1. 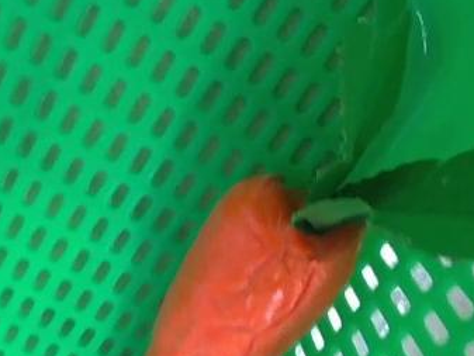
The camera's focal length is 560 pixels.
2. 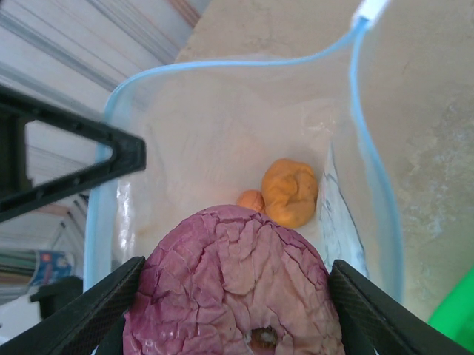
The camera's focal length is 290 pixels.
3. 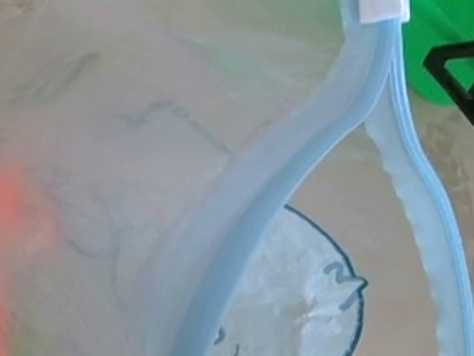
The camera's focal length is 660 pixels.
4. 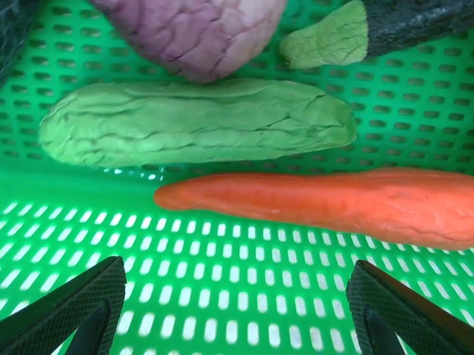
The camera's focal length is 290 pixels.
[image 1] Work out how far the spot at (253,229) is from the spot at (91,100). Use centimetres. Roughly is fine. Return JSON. {"answer_cm": 5}
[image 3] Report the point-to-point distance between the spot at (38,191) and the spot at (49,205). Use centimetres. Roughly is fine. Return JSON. {"answer_cm": 1}
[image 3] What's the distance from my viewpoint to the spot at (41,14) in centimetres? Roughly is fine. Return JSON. {"answer_cm": 37}
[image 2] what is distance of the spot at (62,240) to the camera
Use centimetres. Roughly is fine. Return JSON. {"answer_cm": 64}
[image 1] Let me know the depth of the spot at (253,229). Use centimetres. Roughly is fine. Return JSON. {"answer_cm": 12}
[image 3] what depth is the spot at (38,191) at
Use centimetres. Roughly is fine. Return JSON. {"answer_cm": 33}
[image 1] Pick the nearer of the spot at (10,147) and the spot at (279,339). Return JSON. {"answer": "spot at (279,339)"}
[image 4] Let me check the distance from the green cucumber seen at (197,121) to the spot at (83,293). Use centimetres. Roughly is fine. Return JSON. {"answer_cm": 11}
